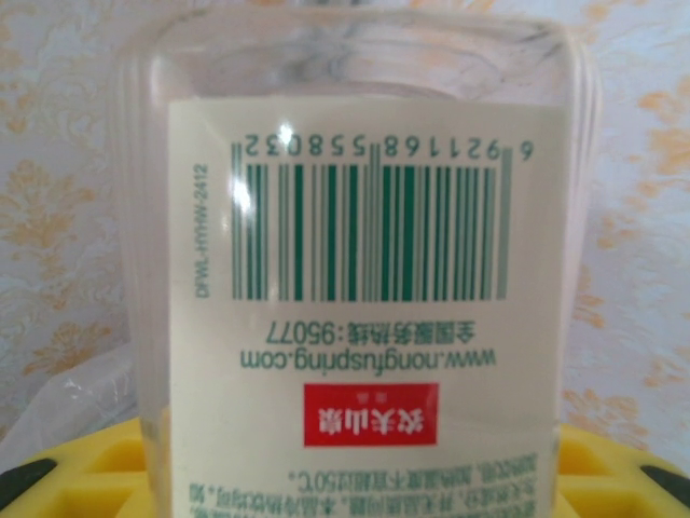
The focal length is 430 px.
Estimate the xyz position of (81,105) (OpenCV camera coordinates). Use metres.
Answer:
(-0.128, -0.076, 0.207)

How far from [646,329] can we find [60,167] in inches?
13.37

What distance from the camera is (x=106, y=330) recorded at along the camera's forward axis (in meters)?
0.313

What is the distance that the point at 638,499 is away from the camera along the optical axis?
2.18 inches

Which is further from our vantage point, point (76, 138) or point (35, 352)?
point (35, 352)

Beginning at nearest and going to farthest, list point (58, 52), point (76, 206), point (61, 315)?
point (58, 52), point (76, 206), point (61, 315)

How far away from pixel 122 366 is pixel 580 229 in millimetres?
269

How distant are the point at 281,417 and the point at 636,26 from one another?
0.819 ft

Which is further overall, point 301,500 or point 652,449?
point 652,449

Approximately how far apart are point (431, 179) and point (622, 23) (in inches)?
8.89

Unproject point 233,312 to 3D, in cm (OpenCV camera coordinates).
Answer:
(-1.2, 0.6, 4.9)

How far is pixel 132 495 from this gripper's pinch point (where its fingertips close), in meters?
0.047

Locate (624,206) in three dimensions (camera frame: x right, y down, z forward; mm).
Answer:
(158, -29, 233)

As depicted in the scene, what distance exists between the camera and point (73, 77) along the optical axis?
0.197 m

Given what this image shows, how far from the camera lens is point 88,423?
20.3 cm

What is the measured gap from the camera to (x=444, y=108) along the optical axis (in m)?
0.050

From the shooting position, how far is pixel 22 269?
23.4cm

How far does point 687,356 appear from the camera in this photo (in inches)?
9.48

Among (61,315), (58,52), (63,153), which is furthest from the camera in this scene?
(61,315)

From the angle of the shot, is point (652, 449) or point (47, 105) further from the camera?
point (652, 449)

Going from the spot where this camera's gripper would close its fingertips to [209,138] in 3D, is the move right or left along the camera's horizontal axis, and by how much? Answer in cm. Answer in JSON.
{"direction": "left", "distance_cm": 1.6}

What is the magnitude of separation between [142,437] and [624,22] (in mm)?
261

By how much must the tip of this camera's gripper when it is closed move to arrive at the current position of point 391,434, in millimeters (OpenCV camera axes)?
(5, -14, -44)

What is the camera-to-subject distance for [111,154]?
235 mm

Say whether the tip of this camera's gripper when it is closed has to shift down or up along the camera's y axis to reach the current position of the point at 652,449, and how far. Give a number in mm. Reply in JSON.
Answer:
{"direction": "down", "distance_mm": 89}

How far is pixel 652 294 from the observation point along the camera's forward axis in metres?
0.240

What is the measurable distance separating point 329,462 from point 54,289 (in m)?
0.271
